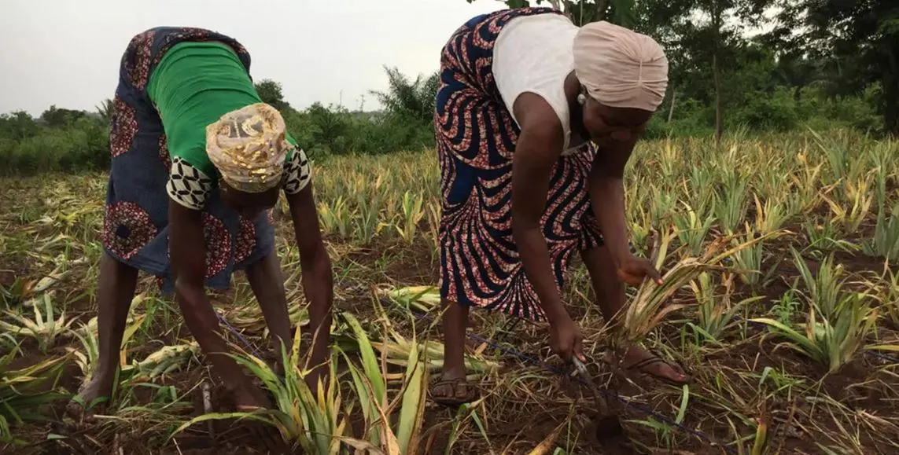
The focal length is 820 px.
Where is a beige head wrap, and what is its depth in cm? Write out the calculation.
Pixel: (620, 67)
Edges: (576, 36), (665, 95)
Apparent span = sqrt((665 - 576)^2 + (95 - 36)^2) = 107 px
Actual span: about 23.4 cm
Distance = focal length * actual span / apparent span = 820 * 23.4 / 107 = 179.3 cm
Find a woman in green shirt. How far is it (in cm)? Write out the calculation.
Pixel: (201, 199)
Edges: (180, 30), (239, 406)
Apparent span = sqrt((239 - 180)^2 + (406 - 30)^2) = 381 px
Actual span: about 97.3 cm
Distance = focal length * actual span / apparent span = 820 * 97.3 / 381 = 209.4 cm
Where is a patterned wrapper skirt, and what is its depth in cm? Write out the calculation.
Pixel: (491, 181)
Edges: (469, 21), (517, 315)
Apparent span = sqrt((517 - 469)^2 + (315 - 21)^2) = 298 px
Actual span: about 83.0 cm
Distance = focal length * actual span / apparent span = 820 * 83.0 / 298 = 228.4 cm
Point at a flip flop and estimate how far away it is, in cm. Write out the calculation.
Pixel: (653, 361)
Edges: (603, 355), (690, 378)
Apparent span = sqrt((690 - 603)^2 + (378 - 355)^2) = 90 px
Actual span: about 25.2 cm
Distance = focal length * actual span / apparent span = 820 * 25.2 / 90 = 229.6 cm
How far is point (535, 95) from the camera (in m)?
1.92
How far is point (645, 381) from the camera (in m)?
2.30
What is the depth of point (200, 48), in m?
2.10
